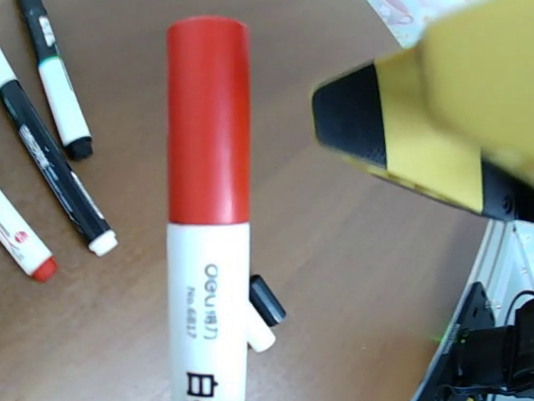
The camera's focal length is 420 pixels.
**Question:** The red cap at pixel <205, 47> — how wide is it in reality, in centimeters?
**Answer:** Around 1.4 cm

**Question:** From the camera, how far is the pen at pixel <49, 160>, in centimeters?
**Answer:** Around 20.4 cm

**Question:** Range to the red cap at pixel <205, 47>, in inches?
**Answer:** Around 2.7 in

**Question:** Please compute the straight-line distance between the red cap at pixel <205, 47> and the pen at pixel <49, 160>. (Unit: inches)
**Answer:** Around 6.3 in

